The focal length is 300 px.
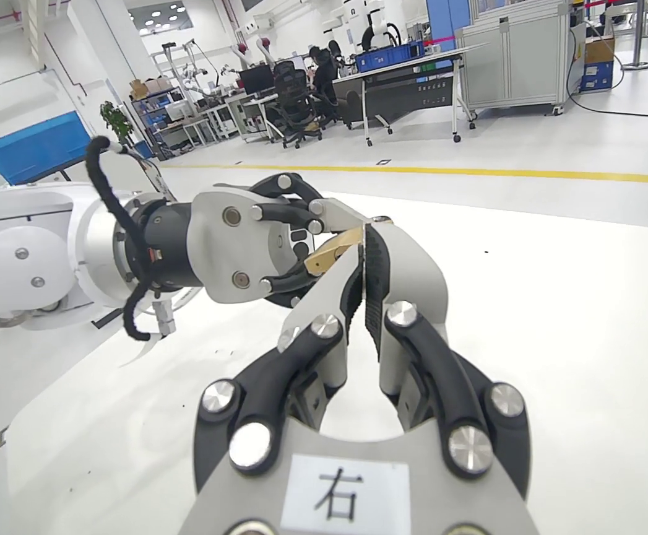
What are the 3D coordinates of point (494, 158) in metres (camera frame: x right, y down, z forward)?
(1.276, -0.805, 2.014)

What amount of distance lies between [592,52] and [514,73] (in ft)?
2.717

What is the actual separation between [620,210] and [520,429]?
1831 mm

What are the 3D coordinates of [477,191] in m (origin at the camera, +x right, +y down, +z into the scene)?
(0.982, -0.481, 1.754)

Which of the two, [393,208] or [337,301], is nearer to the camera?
[337,301]

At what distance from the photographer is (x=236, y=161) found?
442.1 centimetres

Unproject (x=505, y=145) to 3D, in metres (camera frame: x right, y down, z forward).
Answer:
(1.438, -0.964, 2.119)

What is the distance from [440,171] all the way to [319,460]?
2.402m

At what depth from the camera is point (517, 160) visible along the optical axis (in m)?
1.893

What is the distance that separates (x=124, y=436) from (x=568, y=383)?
412 millimetres

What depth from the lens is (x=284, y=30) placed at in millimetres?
5900

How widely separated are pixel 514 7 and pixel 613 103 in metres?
1.168

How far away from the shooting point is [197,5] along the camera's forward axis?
5.689 metres

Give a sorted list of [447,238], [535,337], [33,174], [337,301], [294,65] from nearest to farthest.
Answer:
[337,301] < [535,337] < [447,238] < [33,174] < [294,65]

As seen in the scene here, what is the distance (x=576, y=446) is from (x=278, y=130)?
15.994 ft

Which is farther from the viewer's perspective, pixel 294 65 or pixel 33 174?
pixel 294 65

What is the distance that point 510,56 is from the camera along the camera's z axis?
2.244 metres

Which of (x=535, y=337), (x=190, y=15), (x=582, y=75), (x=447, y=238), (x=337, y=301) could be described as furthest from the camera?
(x=190, y=15)

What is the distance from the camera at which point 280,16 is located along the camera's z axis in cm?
580.7

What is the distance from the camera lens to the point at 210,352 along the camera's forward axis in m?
0.367

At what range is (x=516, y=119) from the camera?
2441mm

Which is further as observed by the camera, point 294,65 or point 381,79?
point 294,65

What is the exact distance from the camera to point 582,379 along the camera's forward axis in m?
0.196
